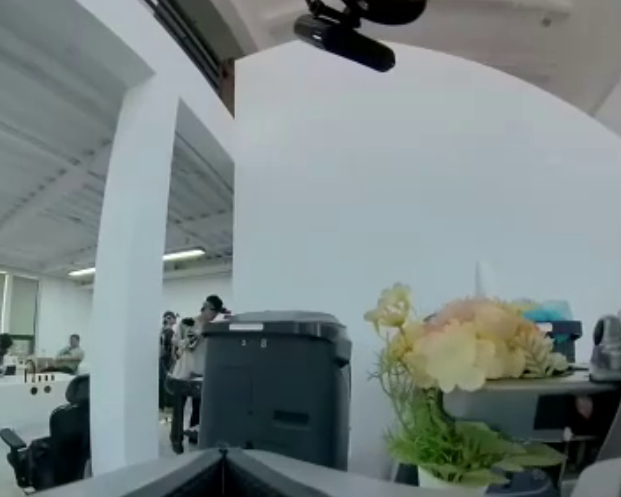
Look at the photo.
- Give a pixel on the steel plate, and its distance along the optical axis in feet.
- No steel plate in view, so I can't say.
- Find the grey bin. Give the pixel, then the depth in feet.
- 272,386, 2.7 ft
